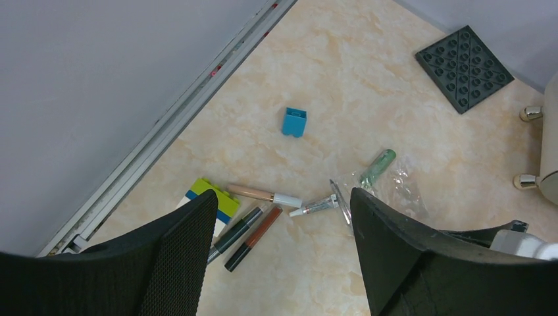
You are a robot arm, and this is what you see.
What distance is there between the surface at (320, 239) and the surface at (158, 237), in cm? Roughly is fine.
33 cm.

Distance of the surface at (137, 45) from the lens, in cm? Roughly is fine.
32 cm.

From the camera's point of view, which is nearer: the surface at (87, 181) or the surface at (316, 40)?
The surface at (87, 181).

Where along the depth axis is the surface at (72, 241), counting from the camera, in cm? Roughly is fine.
37 cm.

